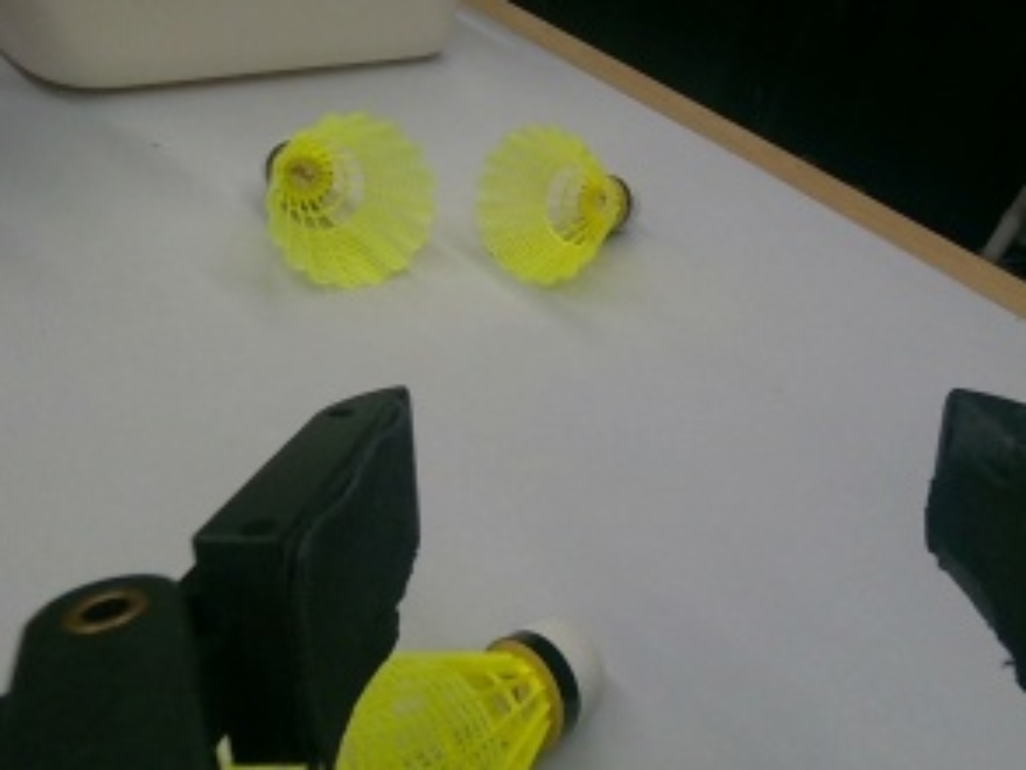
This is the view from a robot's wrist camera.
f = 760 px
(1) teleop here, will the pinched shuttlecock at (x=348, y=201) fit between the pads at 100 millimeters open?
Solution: Yes.
